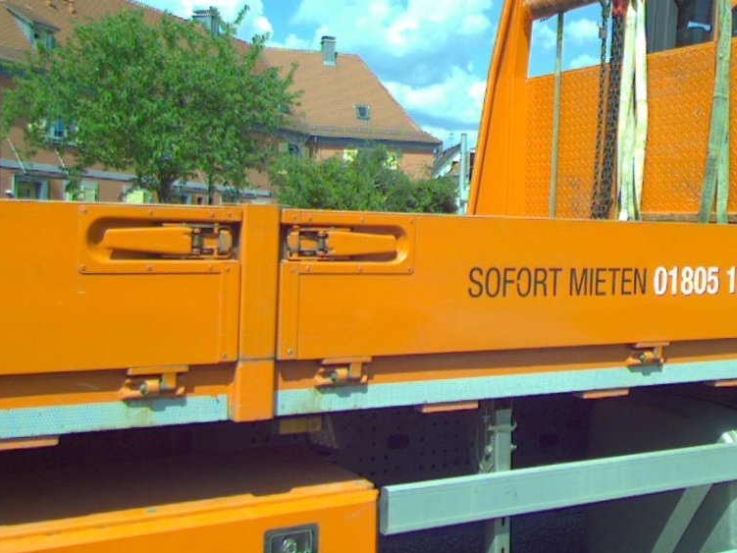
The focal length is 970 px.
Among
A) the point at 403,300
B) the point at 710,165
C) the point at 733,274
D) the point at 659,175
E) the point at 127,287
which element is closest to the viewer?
the point at 127,287

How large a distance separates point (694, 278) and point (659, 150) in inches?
73.3

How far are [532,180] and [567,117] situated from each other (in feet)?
1.49

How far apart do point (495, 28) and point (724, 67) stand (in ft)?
4.83

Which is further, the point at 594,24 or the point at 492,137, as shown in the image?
the point at 492,137

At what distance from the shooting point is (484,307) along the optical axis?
2237 mm

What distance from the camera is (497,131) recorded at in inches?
205

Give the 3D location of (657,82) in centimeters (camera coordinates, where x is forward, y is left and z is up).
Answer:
(424, -131, 84)

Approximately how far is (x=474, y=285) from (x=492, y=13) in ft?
10.2

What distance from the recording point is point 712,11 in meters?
3.91

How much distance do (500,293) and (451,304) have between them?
13 centimetres

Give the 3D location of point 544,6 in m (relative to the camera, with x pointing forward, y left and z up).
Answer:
(4.97, -0.93, 1.36)

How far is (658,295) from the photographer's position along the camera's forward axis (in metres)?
2.46

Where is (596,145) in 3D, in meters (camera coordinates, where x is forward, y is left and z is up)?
(4.55, -1.10, 0.60)

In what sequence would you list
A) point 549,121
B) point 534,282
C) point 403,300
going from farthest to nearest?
point 549,121
point 534,282
point 403,300

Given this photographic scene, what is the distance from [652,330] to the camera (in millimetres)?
2448

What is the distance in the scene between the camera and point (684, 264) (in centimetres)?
249

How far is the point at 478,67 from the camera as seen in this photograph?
4.98 meters

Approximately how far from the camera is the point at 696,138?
4.00 meters

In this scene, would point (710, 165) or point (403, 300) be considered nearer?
point (403, 300)

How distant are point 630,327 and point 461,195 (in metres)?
2.75

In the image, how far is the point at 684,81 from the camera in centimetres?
409

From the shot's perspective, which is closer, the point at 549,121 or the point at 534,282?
the point at 534,282
